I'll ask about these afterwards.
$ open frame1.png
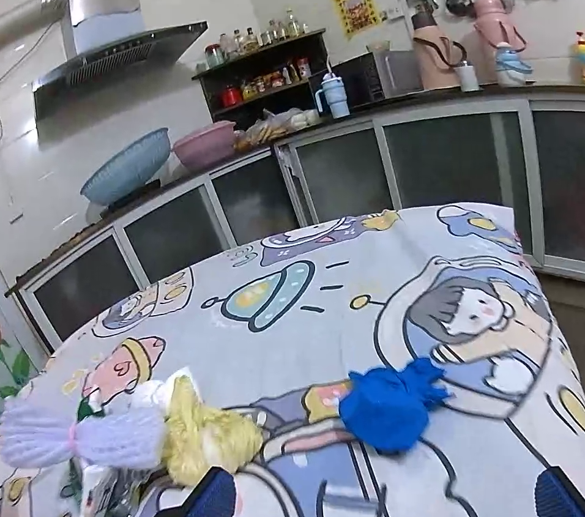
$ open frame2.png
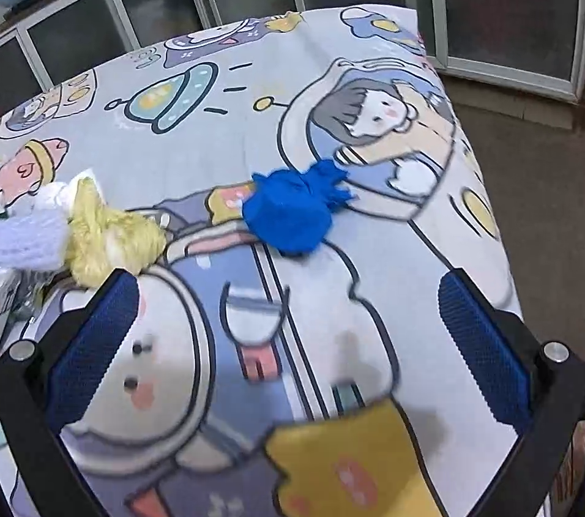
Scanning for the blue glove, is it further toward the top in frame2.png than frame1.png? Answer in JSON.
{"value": "yes"}
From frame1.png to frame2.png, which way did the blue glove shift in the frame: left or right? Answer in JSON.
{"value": "left"}
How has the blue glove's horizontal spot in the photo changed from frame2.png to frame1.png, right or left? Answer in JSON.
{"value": "right"}
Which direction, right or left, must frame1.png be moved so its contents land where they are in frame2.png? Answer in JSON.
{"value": "left"}
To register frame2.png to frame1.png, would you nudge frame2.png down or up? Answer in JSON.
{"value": "down"}
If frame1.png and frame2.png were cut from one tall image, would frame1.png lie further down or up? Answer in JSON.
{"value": "up"}
